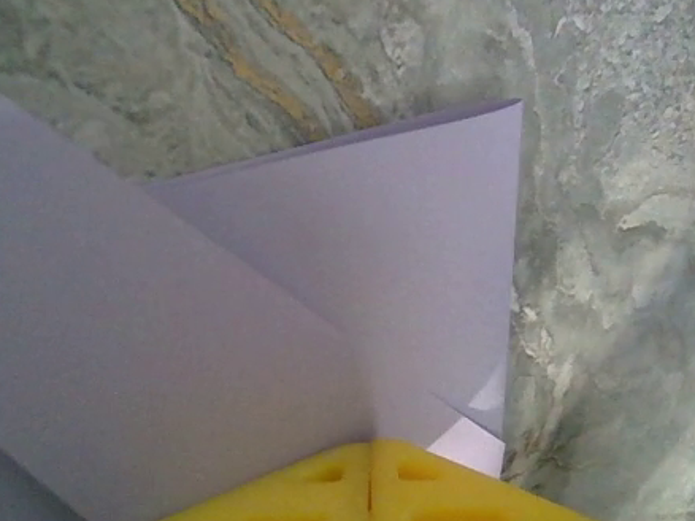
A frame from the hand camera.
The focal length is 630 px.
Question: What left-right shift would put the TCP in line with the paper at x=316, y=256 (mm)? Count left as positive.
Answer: 6

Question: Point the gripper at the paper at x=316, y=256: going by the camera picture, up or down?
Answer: up

